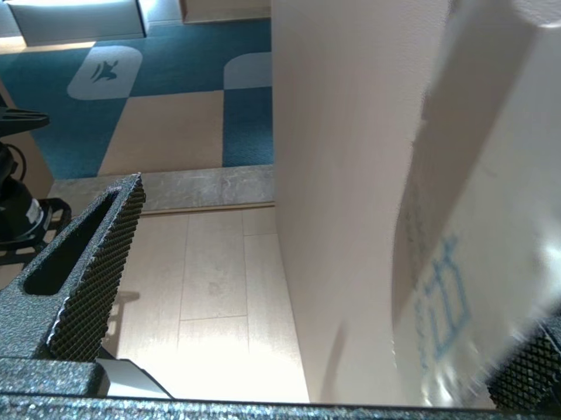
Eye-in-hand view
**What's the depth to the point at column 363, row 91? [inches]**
12.6 inches

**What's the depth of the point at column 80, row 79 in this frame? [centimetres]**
220.7 centimetres

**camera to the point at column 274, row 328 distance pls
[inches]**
41.8 inches

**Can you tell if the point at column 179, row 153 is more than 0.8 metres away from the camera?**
yes

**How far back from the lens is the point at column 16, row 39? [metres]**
2.586 metres

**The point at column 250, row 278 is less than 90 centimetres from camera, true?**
no

